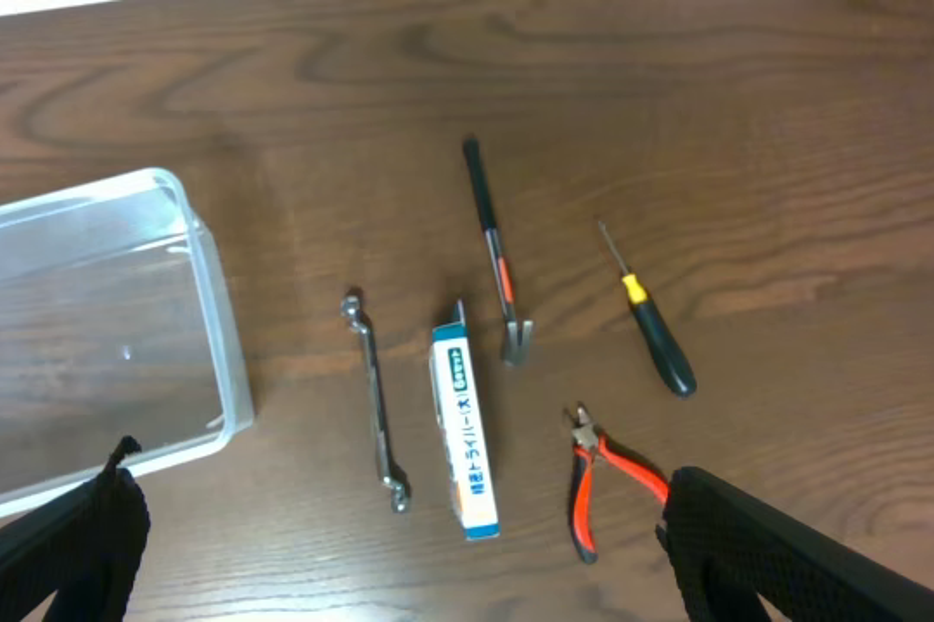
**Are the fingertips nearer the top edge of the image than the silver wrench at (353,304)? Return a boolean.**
False

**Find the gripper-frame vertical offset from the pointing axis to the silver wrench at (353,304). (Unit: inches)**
4.2 down

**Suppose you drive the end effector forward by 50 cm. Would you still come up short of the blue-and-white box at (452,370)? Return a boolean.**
False

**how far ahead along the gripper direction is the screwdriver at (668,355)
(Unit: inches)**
11.6

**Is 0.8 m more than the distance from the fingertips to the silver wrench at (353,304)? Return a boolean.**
True

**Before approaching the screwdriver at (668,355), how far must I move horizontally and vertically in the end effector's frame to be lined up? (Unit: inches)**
7.8 right, 5.3 down

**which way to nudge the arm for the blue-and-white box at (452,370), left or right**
right

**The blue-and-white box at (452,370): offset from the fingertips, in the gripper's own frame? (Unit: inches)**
1.3 right, 4.4 down, 9.3 forward

